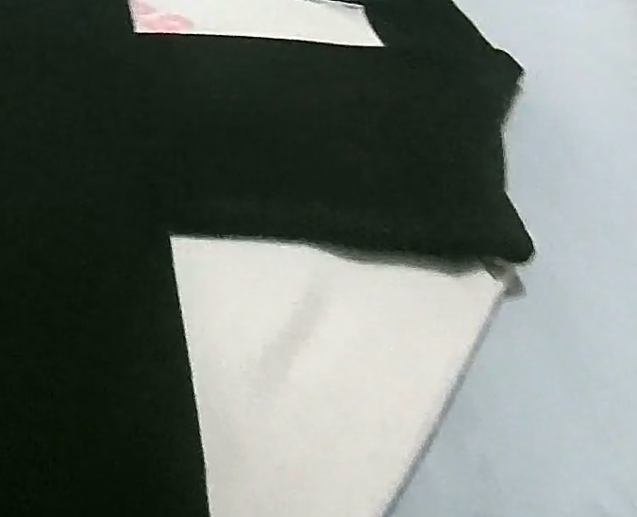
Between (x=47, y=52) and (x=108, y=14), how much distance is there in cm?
4.7

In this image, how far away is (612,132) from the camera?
384 mm

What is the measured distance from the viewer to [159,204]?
22.6 centimetres

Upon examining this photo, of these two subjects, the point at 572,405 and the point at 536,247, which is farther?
the point at 536,247

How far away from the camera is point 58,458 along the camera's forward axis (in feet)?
0.50

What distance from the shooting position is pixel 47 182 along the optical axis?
0.722ft

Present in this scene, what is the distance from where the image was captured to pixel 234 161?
254 millimetres

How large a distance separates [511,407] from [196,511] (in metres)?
0.11

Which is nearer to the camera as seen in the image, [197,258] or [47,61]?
[197,258]

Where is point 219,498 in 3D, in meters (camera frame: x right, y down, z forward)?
(-0.024, 0.059, 0.166)

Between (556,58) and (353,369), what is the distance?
1.055 ft

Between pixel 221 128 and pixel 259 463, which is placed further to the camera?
pixel 221 128

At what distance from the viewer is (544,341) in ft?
0.80

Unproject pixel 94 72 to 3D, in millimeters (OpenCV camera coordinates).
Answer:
(-88, -80, 275)

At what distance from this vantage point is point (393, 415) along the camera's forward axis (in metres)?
0.20

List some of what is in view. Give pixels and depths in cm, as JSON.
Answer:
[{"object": "grey bed", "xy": [628, 384], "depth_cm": 24.2}]

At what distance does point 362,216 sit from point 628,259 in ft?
0.44

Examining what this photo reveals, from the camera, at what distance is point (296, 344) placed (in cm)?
20.8
